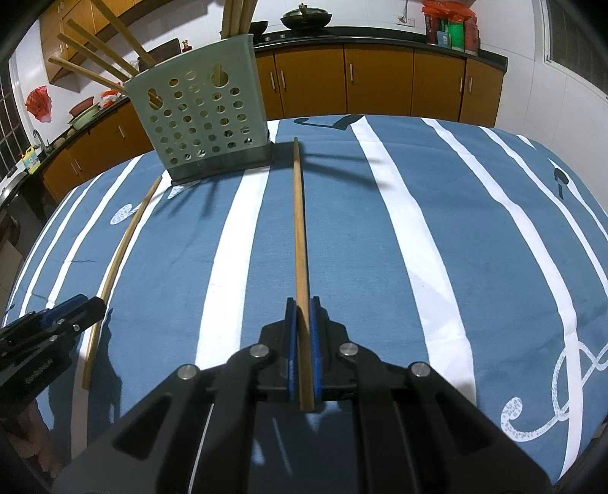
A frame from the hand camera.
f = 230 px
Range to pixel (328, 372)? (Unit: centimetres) 6.7
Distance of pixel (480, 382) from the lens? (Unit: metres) 0.086
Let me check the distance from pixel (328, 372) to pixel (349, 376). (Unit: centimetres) 0.7
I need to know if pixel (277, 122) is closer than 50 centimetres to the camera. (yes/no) yes
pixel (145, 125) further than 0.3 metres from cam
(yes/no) no
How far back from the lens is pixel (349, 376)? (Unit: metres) 0.066
